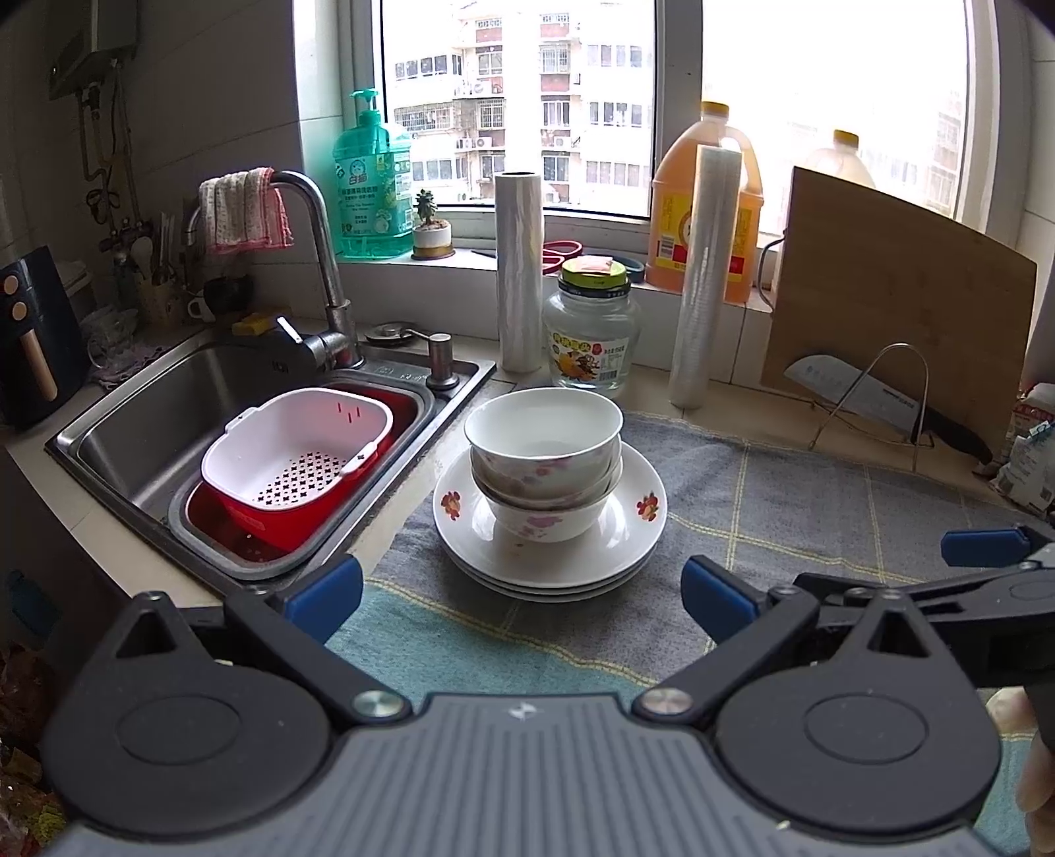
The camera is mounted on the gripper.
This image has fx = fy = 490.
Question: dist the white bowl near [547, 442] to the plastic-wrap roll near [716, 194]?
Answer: The direct distance between the white bowl near [547, 442] and the plastic-wrap roll near [716, 194] works out to 303 mm.

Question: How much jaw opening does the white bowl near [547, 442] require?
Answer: In reality, the white bowl near [547, 442] is 98 mm wide.

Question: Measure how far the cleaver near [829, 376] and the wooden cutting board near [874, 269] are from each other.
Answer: The actual distance between the cleaver near [829, 376] and the wooden cutting board near [874, 269] is close to 134 mm.

